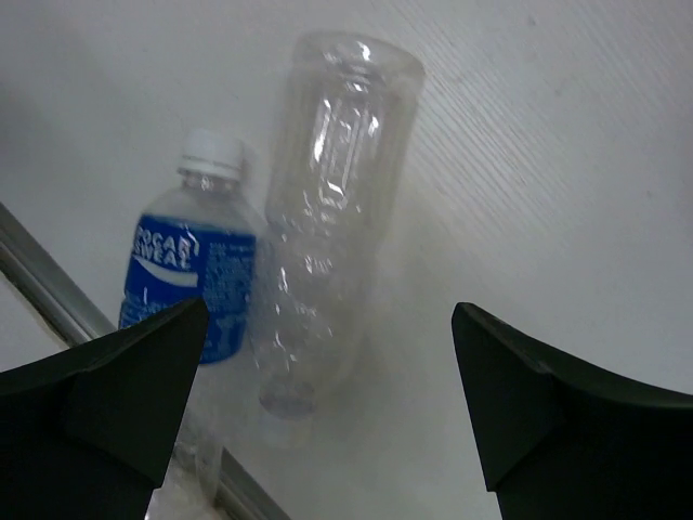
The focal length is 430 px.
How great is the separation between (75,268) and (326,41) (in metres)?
0.21

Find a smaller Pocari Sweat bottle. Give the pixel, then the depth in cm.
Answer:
(195, 282), 21.1 cm

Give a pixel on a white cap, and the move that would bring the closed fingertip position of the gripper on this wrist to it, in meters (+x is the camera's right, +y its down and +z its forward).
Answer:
[210, 152], offset (-0.069, -0.080, 0.084)

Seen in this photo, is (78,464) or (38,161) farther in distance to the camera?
(38,161)

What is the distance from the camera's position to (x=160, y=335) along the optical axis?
116 millimetres

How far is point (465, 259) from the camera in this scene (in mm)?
247

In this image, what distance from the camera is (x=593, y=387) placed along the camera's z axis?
7.5 centimetres

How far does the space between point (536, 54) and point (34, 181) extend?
1.019 feet

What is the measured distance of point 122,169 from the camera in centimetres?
25.9

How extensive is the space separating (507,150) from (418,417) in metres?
0.17

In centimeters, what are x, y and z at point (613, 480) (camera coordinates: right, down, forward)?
(4.0, 3.2, 6.3)

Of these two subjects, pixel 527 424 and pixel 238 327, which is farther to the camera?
pixel 238 327

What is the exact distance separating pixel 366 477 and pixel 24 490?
0.23 meters

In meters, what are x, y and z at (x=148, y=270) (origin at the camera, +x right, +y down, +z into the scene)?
(-0.097, 0.002, 0.207)

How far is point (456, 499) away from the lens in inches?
10.43

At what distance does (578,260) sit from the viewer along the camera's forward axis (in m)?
0.24

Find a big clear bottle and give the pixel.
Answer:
(336, 163)

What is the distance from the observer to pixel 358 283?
0.25 metres

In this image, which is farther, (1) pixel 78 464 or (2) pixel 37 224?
(2) pixel 37 224

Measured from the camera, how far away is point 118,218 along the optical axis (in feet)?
0.86
